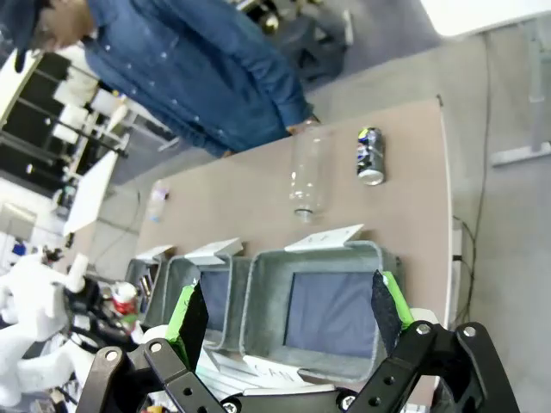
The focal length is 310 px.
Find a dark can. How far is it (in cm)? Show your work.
Pixel: (370, 155)
Edge pixels: (356, 156), (384, 156)
Size in pixels = 384 - 356 = 28 px
Real size ~ 5.7 cm
Distance from the camera = focal length * real size / size in pixels = 310 * 5.7 / 28 = 63.1 cm
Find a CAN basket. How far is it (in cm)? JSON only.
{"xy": [336, 319], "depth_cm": 57.2}
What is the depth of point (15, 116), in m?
4.361
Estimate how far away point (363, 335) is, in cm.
52.3
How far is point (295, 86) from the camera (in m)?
0.798
